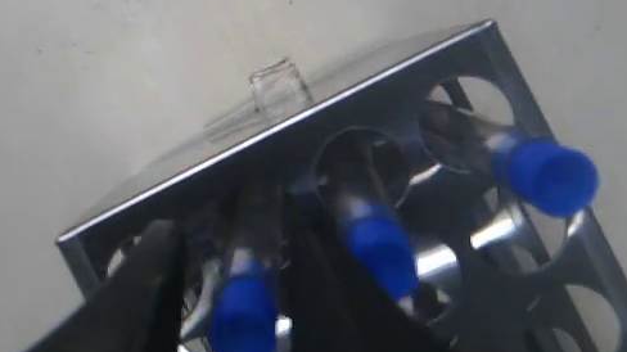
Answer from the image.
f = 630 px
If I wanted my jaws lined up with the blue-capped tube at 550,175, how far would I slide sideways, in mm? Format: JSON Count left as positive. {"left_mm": -51}
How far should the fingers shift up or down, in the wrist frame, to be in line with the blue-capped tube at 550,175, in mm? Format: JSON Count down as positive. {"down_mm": -23}
